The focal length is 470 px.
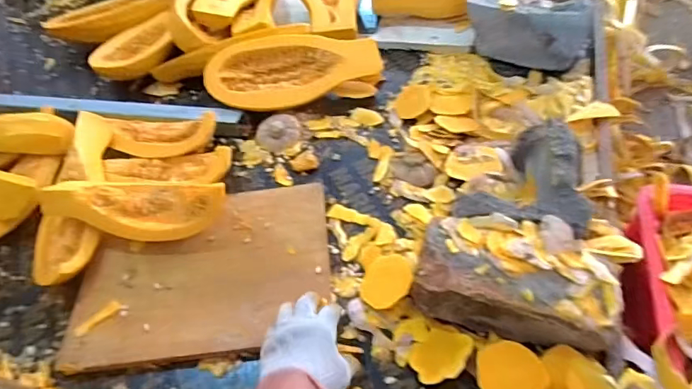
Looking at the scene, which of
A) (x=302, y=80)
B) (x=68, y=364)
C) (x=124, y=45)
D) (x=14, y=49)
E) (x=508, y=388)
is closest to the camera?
(x=508, y=388)

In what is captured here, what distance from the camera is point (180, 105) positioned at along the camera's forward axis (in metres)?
1.028

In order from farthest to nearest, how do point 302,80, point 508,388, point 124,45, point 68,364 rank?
point 124,45, point 302,80, point 68,364, point 508,388

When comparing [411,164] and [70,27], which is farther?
[70,27]

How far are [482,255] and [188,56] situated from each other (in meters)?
0.765

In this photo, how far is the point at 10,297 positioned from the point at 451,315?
677mm

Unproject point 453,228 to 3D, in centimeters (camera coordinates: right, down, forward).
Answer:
(14.2, 4.5, 62.6)

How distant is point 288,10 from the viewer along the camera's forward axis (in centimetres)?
119.9

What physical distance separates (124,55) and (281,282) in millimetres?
739

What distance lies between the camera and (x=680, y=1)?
5.334 ft

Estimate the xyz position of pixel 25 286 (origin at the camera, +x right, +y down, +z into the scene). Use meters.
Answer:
(-0.504, 0.144, 0.734)

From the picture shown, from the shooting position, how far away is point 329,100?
36.87 inches

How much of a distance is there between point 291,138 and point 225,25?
14.08 inches

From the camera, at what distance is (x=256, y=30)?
97.5 centimetres

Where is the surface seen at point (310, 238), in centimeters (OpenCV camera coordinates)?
(-5.3, 6.7, 71.6)

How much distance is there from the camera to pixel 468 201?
2.072 ft

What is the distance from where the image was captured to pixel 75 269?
0.688 meters

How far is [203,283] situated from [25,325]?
0.278 metres

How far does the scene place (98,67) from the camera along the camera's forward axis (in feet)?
3.362

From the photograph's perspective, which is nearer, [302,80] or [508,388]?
[508,388]

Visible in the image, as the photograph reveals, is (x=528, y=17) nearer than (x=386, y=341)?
No

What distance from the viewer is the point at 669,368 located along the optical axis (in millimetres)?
555

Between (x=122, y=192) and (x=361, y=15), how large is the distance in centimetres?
67.5
